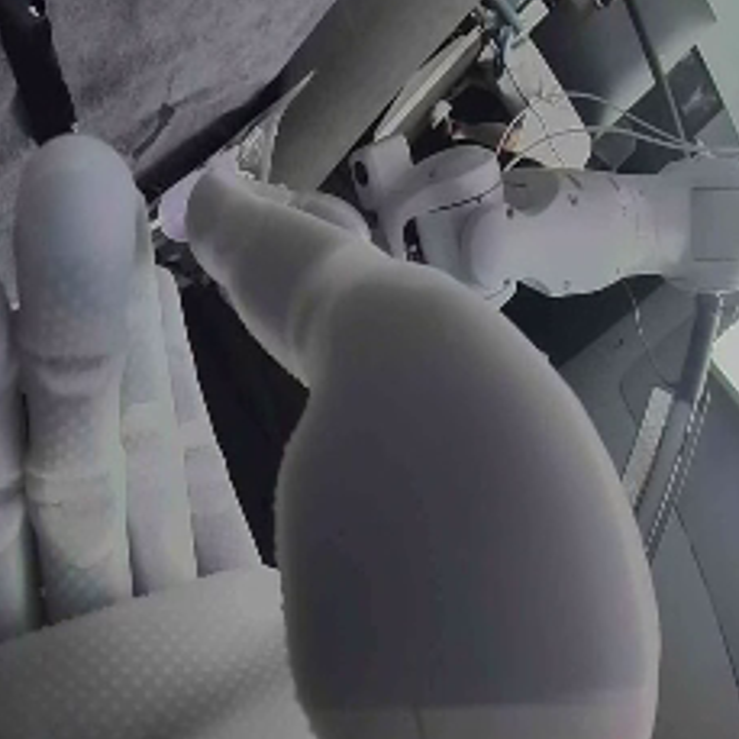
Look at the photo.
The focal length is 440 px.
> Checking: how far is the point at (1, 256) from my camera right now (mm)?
147 mm.
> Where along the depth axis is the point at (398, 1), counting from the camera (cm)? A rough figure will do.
34 cm.
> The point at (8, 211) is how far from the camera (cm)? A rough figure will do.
13 cm.
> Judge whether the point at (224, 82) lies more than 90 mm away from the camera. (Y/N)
Y.
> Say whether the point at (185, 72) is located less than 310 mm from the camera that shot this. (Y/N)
Y.
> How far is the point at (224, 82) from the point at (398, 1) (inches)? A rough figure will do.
8 in.
